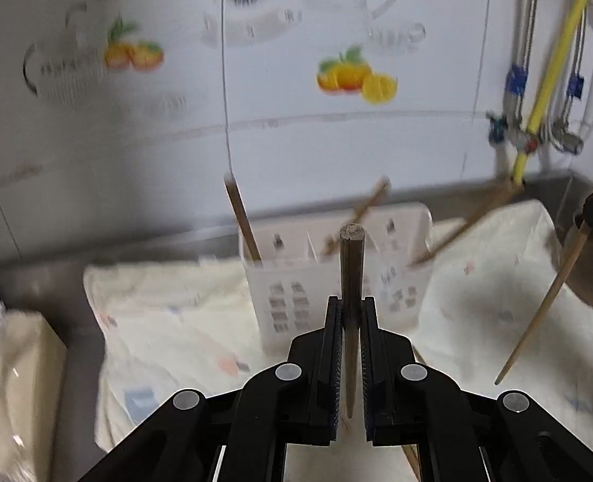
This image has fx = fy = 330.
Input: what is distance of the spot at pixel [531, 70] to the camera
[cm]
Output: Roughly 35.7 centimeters.
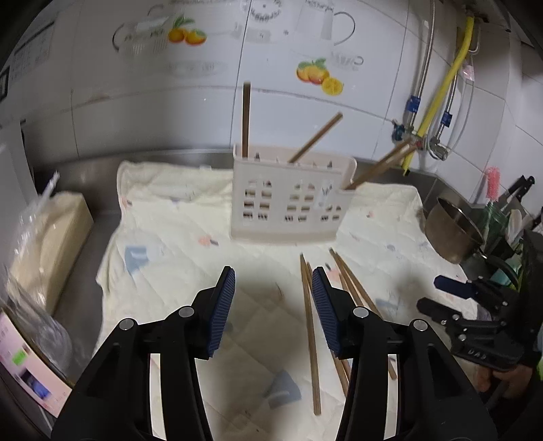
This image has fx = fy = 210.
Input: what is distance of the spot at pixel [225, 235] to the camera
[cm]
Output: Roughly 33.6 centimeters.
